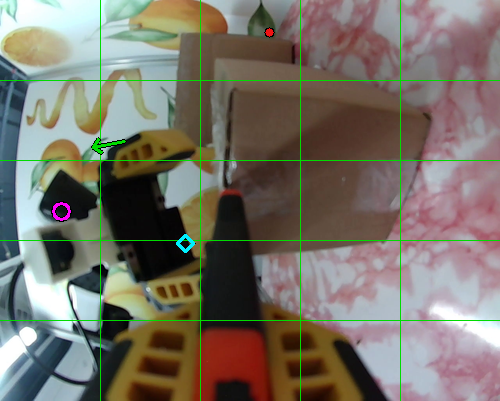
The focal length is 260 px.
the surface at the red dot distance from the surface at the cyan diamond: 25.5 in
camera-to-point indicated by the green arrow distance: 30.6 in
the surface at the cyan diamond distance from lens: 9.1 in
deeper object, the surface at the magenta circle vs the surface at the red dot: the surface at the red dot
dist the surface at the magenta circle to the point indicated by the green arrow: 25.8 in
